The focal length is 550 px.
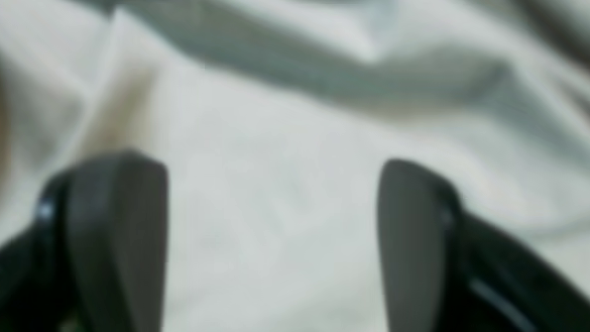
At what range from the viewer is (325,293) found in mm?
202

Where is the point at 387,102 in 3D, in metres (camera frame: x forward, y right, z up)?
(0.228, 0.037, 0.024)

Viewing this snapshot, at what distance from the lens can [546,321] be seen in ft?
0.224

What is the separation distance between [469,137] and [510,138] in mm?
17

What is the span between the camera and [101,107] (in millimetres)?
208

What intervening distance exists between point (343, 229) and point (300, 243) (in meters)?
0.018

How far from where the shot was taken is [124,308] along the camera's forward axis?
0.086 m

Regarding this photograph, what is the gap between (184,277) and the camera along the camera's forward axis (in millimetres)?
199

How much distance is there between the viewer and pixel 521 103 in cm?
23.3

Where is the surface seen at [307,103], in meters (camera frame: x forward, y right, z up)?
(0.222, 0.004, 0.024)

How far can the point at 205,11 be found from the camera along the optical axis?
0.223m

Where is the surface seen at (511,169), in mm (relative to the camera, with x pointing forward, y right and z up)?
(228, 87, -2)

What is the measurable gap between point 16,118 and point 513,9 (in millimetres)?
203

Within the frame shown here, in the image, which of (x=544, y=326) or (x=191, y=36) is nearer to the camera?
(x=544, y=326)

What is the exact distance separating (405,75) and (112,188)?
167 mm

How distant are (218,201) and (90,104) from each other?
0.060 meters

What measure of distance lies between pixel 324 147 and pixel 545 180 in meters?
0.090

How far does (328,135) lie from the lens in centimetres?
22.0

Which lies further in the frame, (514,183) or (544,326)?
(514,183)

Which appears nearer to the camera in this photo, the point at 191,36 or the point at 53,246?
the point at 53,246

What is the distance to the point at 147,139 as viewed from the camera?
0.687 feet
